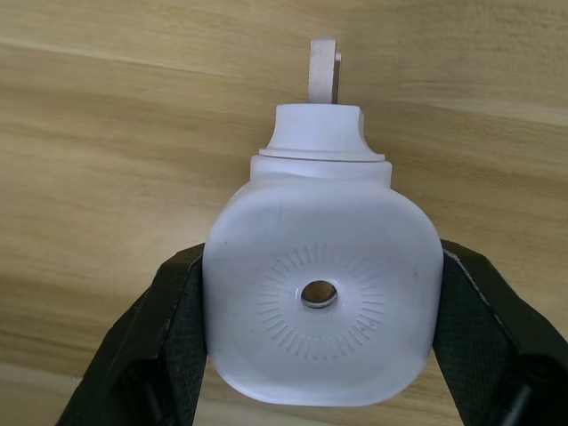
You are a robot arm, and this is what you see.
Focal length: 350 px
Operator: I'd like the distance from the camera to the spot at pixel (108, 31).
Robot: Depth: 11.6 cm.
Operator: I'd like the distance from the camera to the spot at pixel (79, 178).
Robot: Depth: 12.7 cm.
Operator: I'd like the distance from the camera to the spot at pixel (231, 321).
Robot: Depth: 8.1 cm.
Operator: I'd like the distance from the camera to the spot at pixel (547, 99).
Robot: Depth: 11.2 cm.
